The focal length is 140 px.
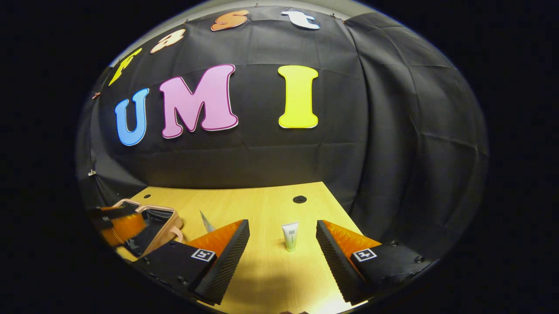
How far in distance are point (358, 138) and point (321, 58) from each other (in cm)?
47.2

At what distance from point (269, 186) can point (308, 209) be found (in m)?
0.242

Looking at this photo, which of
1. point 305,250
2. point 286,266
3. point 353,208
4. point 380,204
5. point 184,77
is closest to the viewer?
point 286,266

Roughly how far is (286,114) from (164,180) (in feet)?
2.421

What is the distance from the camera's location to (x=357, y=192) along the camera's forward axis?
2.291ft

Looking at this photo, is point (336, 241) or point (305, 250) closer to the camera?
point (336, 241)

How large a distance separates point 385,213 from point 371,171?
0.878 ft

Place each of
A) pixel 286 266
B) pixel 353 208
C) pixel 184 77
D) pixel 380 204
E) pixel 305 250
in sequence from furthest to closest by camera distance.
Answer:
pixel 353 208 > pixel 380 204 > pixel 184 77 > pixel 305 250 > pixel 286 266

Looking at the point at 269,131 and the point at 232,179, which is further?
the point at 232,179

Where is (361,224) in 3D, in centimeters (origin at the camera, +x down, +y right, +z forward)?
(42.5, 47.7, 64.4)

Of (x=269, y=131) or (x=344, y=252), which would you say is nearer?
(x=344, y=252)

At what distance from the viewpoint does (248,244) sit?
31.3 centimetres

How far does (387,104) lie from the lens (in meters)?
0.459

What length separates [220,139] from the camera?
1.706 ft

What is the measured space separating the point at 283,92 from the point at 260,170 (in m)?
0.381

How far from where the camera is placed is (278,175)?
2.045 ft

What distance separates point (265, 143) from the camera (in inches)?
21.75

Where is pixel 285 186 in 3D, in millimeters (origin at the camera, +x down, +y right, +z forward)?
(136, 25, 654)

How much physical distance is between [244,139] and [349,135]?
0.468m

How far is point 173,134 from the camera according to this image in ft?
1.530

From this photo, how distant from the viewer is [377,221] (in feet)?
1.795

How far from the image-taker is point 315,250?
0.279 metres

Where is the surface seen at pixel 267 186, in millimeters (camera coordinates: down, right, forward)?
(135, -62, 647)
